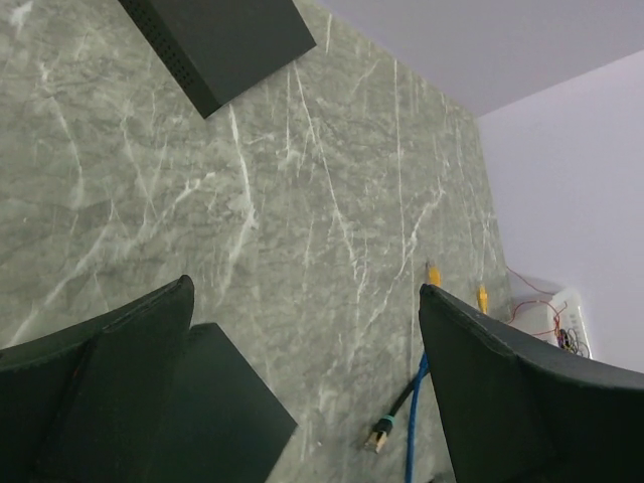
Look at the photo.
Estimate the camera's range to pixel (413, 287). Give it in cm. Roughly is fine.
Roughly 48 cm from the viewpoint.
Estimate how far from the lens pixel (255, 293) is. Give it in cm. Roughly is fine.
I'd say 30 cm.
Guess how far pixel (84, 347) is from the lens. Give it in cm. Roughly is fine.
I'd say 8 cm.
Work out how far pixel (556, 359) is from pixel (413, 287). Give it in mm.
Just about 412 mm.
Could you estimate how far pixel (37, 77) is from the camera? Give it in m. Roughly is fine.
0.22 m from the camera.
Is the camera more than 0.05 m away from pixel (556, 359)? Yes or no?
yes
